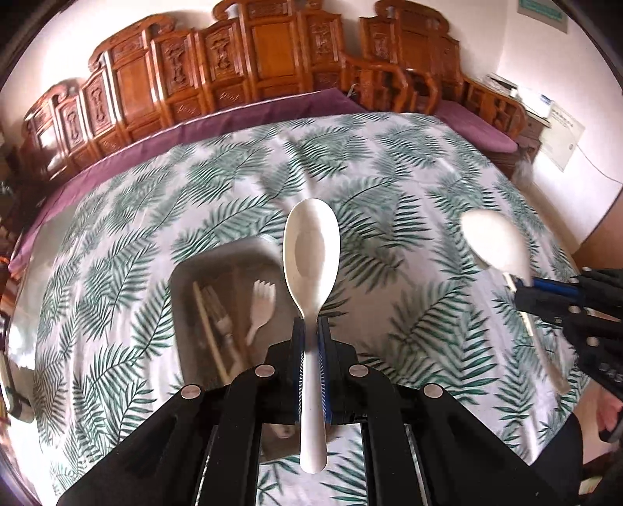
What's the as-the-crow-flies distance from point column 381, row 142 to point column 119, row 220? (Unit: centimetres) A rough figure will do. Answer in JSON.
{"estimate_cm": 57}
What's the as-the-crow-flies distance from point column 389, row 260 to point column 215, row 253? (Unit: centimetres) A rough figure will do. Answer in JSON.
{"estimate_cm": 21}
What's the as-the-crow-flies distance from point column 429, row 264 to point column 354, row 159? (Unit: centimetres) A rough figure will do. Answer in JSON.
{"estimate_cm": 25}
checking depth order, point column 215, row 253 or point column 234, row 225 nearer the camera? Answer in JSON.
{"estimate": "point column 215, row 253"}
